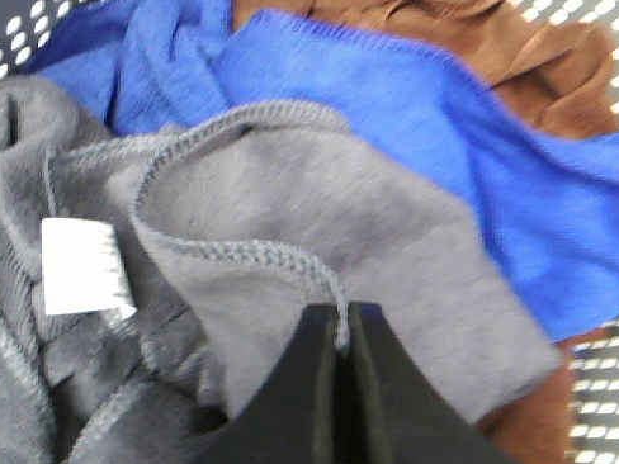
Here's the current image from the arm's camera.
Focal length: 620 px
If you guide a person facing the camera toward the small white tag located at (83, 266) by clock directions, with 12 straight ahead, is it closer to 9 o'clock or 3 o'clock? Answer in JSON.
=> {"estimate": "3 o'clock"}
In photo terms, if a rope tied to the small white tag located at (83, 266) is pulled leftwards, does the small white tag located at (83, 266) move away from the centre or toward the centre? Answer in JSON.
=> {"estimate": "away from the centre"}
